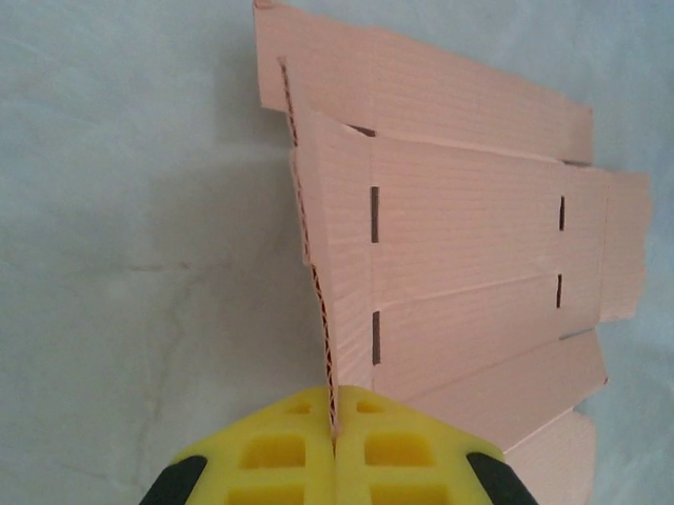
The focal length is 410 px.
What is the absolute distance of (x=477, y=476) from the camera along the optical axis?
0.057 m

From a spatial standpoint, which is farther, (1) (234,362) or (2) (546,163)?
(2) (546,163)

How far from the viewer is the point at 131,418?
0.412ft

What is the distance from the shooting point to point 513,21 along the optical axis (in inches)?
8.53

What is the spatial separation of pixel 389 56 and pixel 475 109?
0.172ft

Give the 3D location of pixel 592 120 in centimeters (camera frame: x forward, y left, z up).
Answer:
(25.1, -16.0, 8.2)

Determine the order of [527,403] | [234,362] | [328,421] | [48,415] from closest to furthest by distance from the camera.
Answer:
[328,421] → [48,415] → [234,362] → [527,403]

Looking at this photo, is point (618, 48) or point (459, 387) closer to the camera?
point (459, 387)

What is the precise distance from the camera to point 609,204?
0.258 m

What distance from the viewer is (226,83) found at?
139 mm

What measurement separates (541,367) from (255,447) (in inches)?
7.81

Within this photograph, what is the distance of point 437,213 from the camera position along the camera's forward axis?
170mm

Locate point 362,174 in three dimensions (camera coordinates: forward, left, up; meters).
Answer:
(0.144, -0.011, 0.028)

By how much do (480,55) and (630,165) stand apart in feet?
0.537

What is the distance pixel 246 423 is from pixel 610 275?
27.3cm

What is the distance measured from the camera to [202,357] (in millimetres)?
137

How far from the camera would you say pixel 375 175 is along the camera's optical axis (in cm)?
14.9
